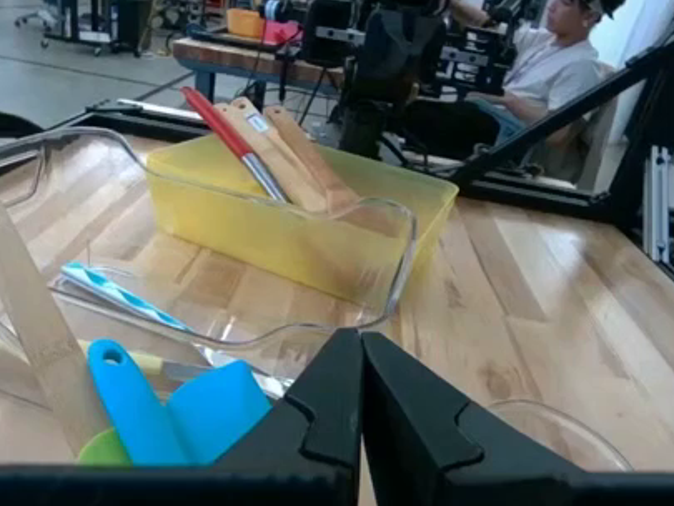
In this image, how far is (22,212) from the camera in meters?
0.423

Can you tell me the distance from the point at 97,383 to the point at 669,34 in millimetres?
771

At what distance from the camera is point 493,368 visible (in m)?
0.356

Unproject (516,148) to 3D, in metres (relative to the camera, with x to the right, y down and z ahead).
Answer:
(0.238, -0.138, 0.733)

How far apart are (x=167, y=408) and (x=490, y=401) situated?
0.691 feet

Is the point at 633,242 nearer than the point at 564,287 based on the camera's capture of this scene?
No

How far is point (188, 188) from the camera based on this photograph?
443mm

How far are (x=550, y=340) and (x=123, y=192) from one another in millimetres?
391

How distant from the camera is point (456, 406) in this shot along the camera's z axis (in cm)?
7.3

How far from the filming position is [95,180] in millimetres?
509

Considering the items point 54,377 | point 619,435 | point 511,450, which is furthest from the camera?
point 619,435

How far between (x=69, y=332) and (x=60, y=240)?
24.1 cm

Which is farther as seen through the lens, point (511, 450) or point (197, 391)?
point (197, 391)

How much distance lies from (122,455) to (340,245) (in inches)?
10.63

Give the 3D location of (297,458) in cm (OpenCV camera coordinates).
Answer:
(-0.5, 2.3, 6.0)

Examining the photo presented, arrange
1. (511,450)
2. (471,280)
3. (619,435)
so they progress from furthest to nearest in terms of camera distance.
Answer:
(471,280)
(619,435)
(511,450)

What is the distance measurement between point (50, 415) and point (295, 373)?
13.1cm

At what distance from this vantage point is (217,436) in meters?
0.174

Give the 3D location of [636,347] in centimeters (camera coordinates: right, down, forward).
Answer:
(23.0, 7.3, 42.2)

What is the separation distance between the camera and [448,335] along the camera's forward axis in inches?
15.02

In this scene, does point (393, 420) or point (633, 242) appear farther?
point (633, 242)

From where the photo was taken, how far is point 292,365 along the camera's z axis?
12.61 inches

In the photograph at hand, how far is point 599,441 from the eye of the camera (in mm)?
312
